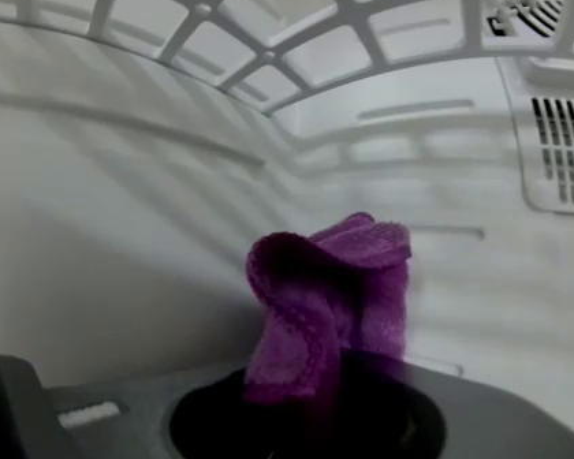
Operator: How far apart are the point at (241, 78) and the point at (204, 309) in real space, point to point in cm?
Robot: about 10.4 cm
Operator: Estimate depth: the point at (443, 196). Give it in cm.
Robot: about 7.1 cm
Operator: Given the point at (204, 309) and the point at (310, 130), return the one closer to the camera.
Robot: the point at (204, 309)
